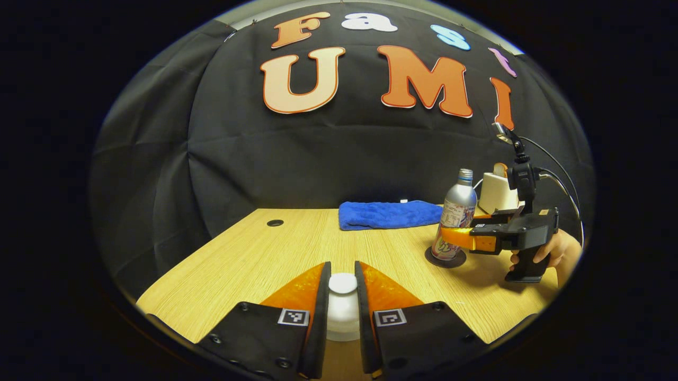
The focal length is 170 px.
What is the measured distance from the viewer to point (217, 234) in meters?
0.614

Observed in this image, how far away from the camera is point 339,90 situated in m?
0.470

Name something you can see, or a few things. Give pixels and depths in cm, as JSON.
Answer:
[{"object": "wooden table", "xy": [254, 254], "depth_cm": 32.6}, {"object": "small white lid", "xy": [342, 305], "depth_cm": 9.1}]

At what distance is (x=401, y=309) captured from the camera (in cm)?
6.6

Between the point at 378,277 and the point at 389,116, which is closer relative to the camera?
the point at 378,277

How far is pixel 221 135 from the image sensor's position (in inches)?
19.66

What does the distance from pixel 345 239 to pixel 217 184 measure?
561 millimetres

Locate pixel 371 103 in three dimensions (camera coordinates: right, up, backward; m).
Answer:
(0.106, 0.337, -0.477)

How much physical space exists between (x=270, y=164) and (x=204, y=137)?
1.088 feet

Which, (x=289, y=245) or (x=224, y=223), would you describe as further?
(x=224, y=223)

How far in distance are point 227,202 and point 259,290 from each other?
0.531 metres

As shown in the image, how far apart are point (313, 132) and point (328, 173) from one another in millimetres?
175

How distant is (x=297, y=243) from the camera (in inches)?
15.30

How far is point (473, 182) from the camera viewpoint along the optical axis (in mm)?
532

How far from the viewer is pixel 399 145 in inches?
20.41

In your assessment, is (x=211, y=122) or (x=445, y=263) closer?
(x=445, y=263)

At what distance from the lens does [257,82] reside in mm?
448

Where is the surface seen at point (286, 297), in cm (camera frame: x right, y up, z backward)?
(-3.4, -7.6, -8.7)
